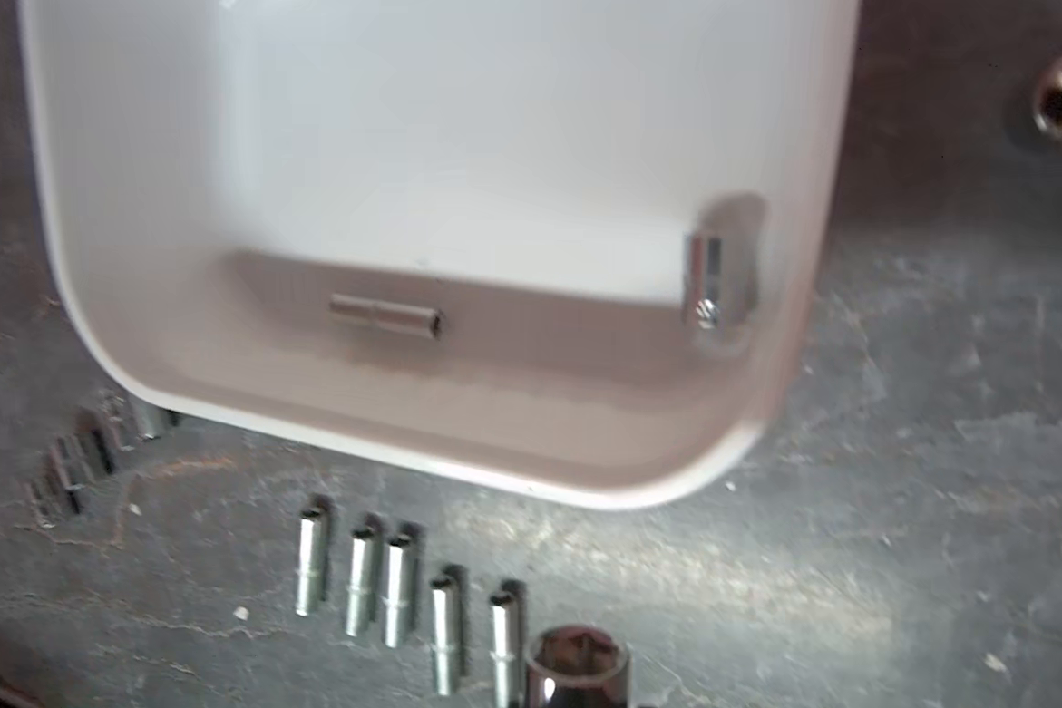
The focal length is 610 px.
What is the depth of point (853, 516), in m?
0.201
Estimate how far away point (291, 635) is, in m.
0.303
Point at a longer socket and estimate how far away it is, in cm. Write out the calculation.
Pixel: (404, 549)
Opposite edges: (398, 647), (401, 533)
Size in the image = sqrt((401 - 398)^2 + (647 - 533)^2) = 114 px
Actual size ≈ 4.8 cm
Depth = focal length * actual size / size in the image = 610 * 4.8 / 114 = 25.7 cm
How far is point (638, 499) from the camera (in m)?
0.154
